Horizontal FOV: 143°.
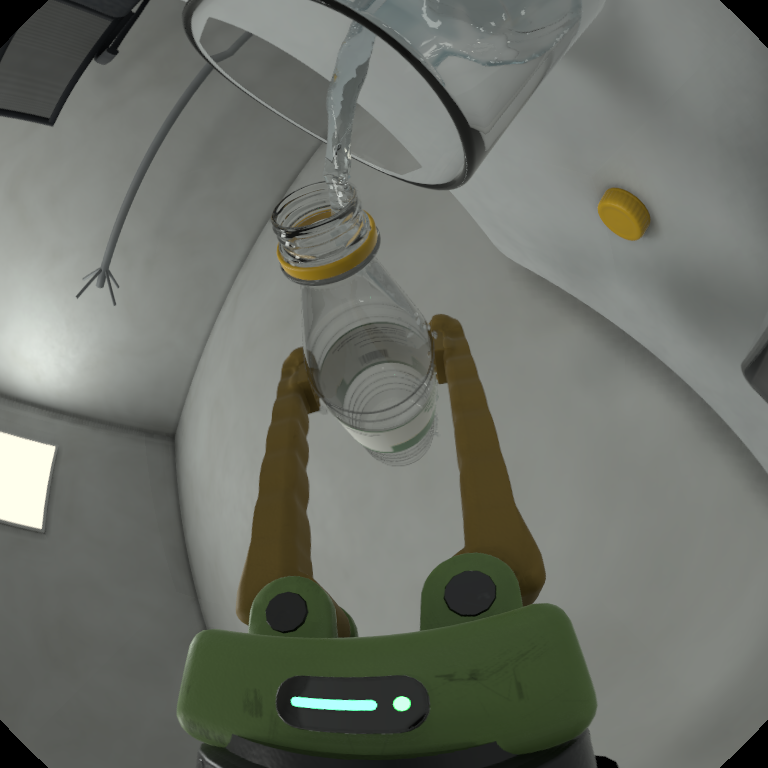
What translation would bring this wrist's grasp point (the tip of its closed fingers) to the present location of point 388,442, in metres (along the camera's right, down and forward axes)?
(0.009, 0.050, -0.006)

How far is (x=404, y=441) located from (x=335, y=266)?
0.119m

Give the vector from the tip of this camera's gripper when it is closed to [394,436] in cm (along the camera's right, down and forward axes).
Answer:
(1.2, 4.6, -1.4)

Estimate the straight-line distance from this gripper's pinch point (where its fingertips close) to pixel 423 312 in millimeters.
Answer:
388

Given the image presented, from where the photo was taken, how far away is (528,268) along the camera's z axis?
0.370 m

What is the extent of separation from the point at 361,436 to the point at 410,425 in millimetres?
28

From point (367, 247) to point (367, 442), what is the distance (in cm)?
11.9

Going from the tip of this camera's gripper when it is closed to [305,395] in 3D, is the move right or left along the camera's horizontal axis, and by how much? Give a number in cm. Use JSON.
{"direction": "left", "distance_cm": 3.1}

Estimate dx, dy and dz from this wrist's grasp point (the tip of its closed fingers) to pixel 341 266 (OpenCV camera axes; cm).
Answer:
(-0.5, -1.2, -9.7)

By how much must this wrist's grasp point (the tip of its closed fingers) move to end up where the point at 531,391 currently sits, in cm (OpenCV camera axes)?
(20.3, 2.8, 20.5)

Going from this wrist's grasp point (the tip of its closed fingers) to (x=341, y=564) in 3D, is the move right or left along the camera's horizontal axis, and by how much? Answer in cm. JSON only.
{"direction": "left", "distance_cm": 7.8}

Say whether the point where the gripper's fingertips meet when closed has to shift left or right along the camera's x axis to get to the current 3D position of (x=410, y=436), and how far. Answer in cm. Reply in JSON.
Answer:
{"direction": "right", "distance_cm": 2.1}

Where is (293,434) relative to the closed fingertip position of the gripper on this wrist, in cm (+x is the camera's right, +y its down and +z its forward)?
(-2.6, 3.6, -6.7)

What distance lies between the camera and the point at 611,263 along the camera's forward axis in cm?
18.3

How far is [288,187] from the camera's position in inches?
52.65

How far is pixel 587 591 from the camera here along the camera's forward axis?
0.840ft

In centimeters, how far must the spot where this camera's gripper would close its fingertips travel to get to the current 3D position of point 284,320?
82.6

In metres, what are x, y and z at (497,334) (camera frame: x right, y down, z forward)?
(0.168, -0.073, 0.429)

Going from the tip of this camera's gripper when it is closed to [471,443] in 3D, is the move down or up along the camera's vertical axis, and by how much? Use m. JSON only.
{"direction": "down", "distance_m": 0.035}

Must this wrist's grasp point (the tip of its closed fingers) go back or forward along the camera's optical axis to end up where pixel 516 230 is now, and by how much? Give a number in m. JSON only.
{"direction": "forward", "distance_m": 0.107}
